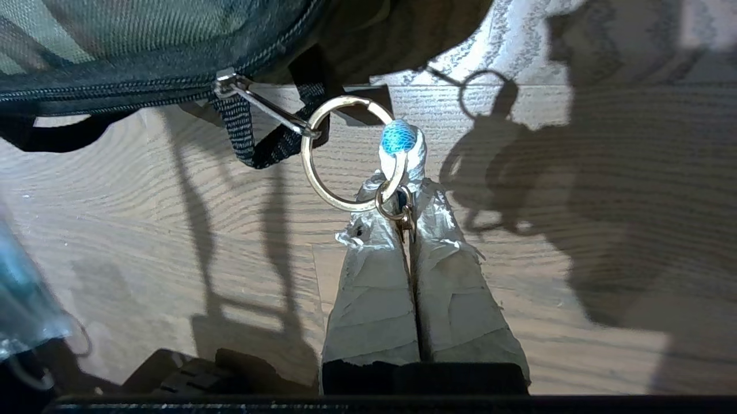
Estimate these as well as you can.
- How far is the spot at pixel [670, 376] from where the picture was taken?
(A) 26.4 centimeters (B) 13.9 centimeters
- (A) 26.4 centimeters
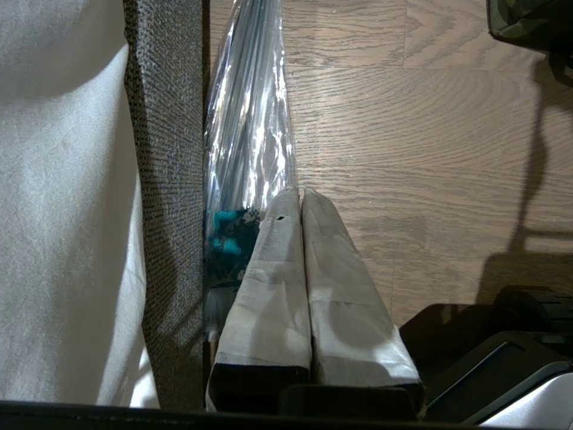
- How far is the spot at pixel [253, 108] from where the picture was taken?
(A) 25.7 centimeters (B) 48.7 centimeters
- (B) 48.7 centimeters
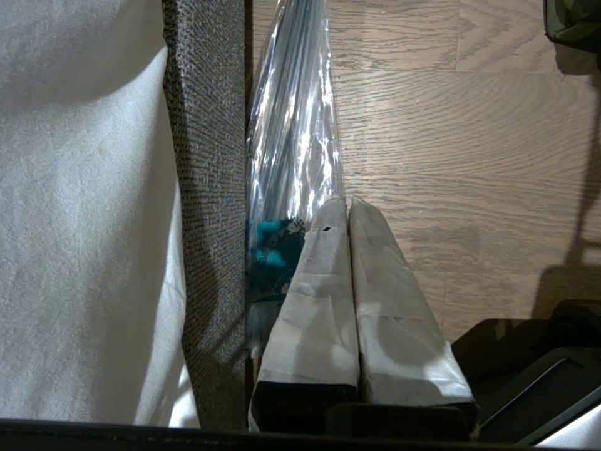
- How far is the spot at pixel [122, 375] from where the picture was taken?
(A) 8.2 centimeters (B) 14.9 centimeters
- (B) 14.9 centimeters
